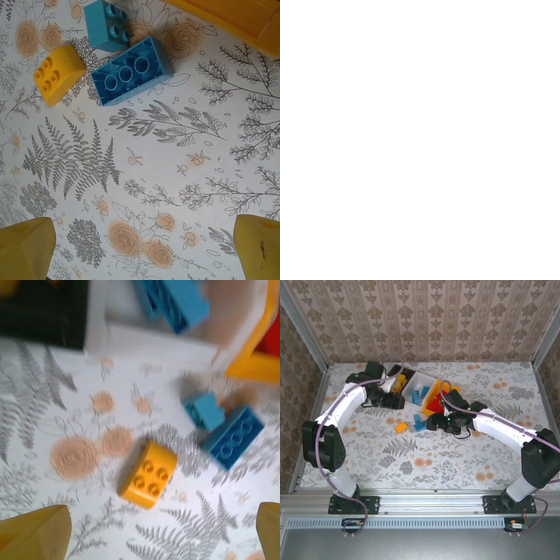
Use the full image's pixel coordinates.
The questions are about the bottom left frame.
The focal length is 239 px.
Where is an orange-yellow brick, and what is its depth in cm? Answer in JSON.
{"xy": [148, 473], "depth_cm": 21.7}
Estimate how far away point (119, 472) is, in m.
0.231
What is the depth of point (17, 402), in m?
0.202
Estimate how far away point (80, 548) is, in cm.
22.7
